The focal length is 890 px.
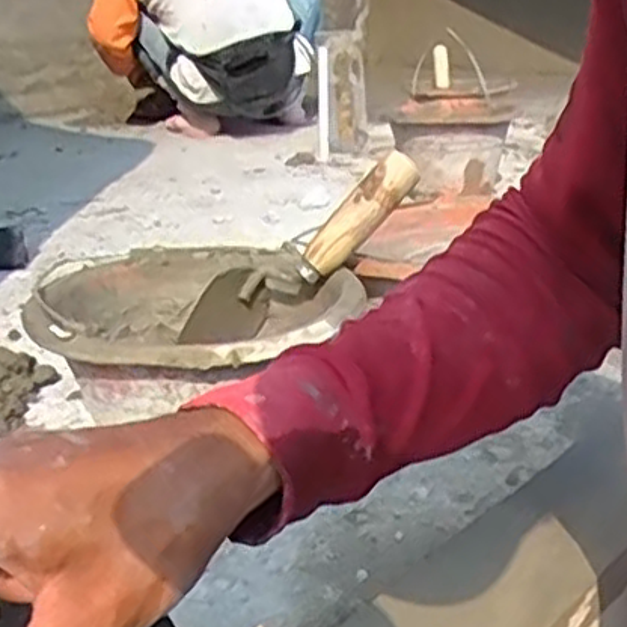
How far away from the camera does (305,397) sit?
331 mm

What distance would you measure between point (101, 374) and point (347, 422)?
1.086 feet

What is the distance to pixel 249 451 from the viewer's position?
0.311 metres

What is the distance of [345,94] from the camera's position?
2.065m

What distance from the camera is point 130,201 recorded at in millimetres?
1758

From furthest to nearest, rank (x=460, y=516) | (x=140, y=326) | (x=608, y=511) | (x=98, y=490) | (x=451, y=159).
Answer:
(x=451, y=159) → (x=140, y=326) → (x=460, y=516) → (x=608, y=511) → (x=98, y=490)

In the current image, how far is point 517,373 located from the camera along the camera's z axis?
40.2cm

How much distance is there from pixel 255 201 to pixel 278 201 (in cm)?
4.3

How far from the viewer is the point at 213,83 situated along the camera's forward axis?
2.308m

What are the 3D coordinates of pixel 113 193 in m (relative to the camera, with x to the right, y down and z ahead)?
(-0.402, -0.241, 1.813)

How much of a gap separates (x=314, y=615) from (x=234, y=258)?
34.6 centimetres

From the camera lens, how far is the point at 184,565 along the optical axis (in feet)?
0.969

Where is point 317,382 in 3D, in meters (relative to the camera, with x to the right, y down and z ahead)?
(0.001, 0.026, 0.338)

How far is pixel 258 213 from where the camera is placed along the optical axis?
1.630 metres

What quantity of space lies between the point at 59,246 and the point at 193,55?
0.995 meters

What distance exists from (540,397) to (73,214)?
136.3cm

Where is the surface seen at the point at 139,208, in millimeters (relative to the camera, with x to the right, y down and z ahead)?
(-328, -197, 1691)

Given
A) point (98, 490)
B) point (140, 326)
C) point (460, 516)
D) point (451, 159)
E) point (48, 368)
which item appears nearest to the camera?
point (98, 490)

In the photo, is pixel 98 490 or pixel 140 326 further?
pixel 140 326

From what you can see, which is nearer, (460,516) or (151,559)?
(151,559)

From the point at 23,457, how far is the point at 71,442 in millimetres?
18

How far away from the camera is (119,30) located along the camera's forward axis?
2.346 metres

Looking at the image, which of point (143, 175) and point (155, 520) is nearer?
point (155, 520)
